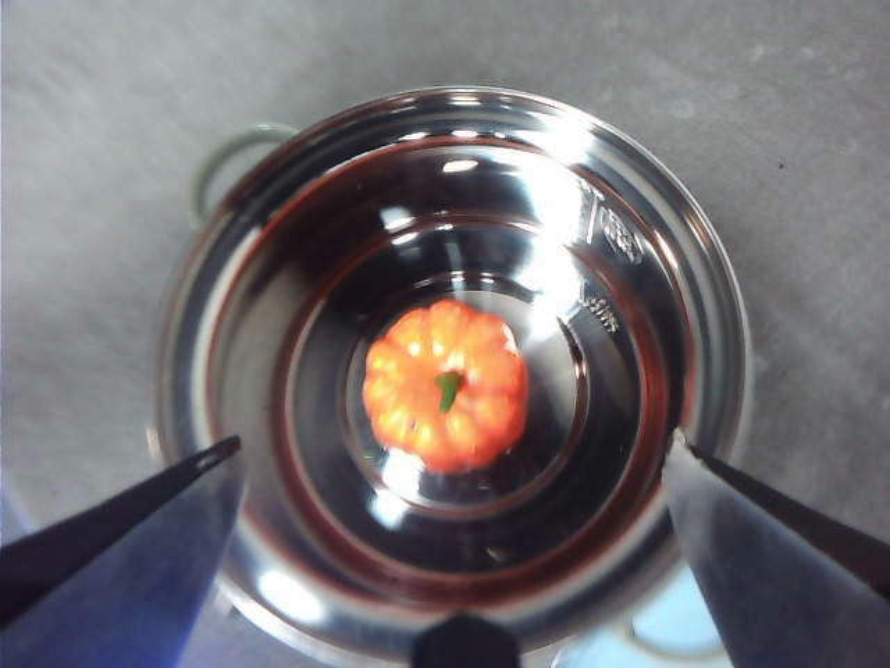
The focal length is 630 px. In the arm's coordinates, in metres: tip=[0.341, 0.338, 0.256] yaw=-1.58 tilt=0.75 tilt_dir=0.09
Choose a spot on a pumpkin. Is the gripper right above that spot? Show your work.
Pumpkin: pixel (445, 386)
Going straight down, the gripper lands at: (486, 523)
Offset right in the picture ≈ -0.015 m
Offset up in the picture ≈ 0.051 m
Picture right, in the arm's axes = (cos(yaw), sin(yaw)) = (cos(-1.58), sin(-1.58)) = (-0.009, -1.000)
Picture up, in the arm's axes = (-sin(yaw), cos(yaw)) = (1.000, -0.009)
Move = offset right · picture right + offset up · picture up = -0.015 · (-0.009, -1.000) + 0.051 · (1.000, -0.009) = (0.051, 0.015) m
New position = tip + move = (0.341, 0.338) + (0.051, 0.015) = (0.392, 0.353) m
Distance to move = √(0.051² + 0.015²) = 0.053 m
Lined up (within 0.02 m)? 0.053 ≥ 0.02, so no
